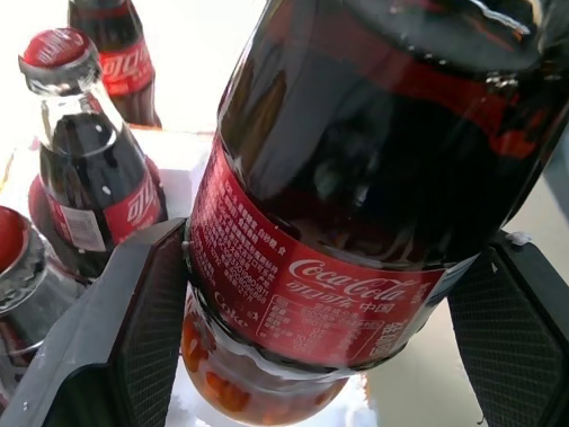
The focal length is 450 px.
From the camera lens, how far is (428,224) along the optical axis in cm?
6.1

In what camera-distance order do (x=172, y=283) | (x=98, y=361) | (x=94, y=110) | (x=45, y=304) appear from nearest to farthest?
1. (x=98, y=361)
2. (x=172, y=283)
3. (x=45, y=304)
4. (x=94, y=110)

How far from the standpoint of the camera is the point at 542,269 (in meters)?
0.074

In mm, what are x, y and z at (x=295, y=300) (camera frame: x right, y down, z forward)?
(2, 13, 69)

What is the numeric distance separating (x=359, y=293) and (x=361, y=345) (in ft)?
0.046

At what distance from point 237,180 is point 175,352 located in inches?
1.49

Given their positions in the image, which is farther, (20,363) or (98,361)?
(20,363)

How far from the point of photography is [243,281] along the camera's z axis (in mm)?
72

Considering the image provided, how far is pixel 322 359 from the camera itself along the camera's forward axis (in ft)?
0.255

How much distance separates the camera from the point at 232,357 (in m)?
0.089

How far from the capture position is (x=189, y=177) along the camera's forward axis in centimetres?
23.8

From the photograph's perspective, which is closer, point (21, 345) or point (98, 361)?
point (98, 361)

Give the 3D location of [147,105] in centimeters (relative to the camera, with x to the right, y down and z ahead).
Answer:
(-9.8, -7.7, 31.0)

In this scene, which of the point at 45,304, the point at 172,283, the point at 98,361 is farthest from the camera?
the point at 45,304

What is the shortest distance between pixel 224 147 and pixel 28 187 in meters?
0.188

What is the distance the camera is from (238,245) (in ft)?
0.227

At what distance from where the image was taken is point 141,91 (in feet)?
0.974

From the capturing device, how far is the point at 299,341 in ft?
0.245

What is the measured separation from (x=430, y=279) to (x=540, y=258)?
22 mm

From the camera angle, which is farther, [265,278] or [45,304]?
[45,304]

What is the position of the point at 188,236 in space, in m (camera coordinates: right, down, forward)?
(-0.019, 0.004, 0.088)

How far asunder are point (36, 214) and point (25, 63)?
0.075 meters

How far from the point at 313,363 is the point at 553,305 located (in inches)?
1.53
